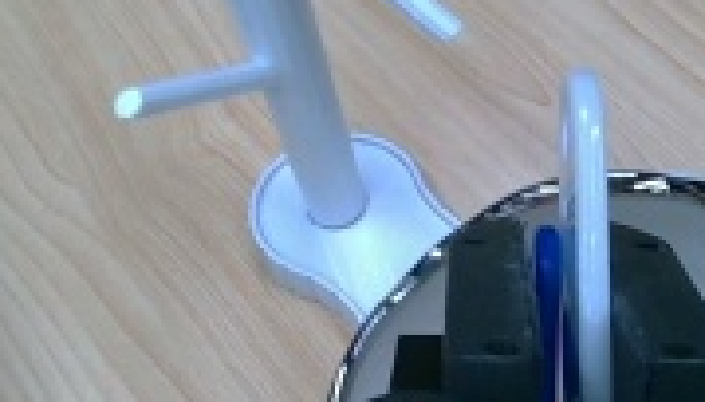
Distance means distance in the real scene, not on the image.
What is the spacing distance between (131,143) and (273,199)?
0.075m

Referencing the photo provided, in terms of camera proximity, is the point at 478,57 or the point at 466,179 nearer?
the point at 466,179

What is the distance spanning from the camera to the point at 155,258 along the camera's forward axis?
306 mm

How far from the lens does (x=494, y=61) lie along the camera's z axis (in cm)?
32.8

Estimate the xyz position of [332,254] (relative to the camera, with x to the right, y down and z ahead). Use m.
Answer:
(-0.005, 0.017, 0.277)

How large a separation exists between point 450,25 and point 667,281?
0.111 metres

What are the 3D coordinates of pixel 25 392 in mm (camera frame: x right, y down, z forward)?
(-102, 61, 286)

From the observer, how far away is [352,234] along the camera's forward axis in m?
0.280

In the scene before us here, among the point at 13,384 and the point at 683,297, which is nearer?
the point at 683,297

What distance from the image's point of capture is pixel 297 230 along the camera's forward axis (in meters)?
0.284

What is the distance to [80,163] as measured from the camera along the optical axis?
1.109 feet

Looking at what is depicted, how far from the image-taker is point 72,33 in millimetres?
381

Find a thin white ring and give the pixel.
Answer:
(584, 242)

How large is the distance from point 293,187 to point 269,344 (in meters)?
0.054

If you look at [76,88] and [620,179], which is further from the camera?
[76,88]

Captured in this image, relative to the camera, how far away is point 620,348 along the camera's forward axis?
0.080 m

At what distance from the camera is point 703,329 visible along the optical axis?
7.9 centimetres

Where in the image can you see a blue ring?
(545, 384)
